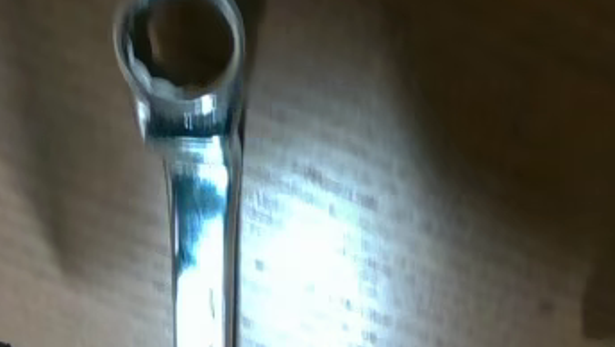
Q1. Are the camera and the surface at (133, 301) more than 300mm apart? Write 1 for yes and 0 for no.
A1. 0

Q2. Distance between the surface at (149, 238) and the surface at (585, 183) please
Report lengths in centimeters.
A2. 7.8cm.

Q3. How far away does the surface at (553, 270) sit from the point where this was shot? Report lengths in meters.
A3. 0.105m.

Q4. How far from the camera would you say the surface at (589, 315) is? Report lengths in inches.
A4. 4.3in.

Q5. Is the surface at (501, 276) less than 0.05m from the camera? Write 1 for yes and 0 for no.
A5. 0

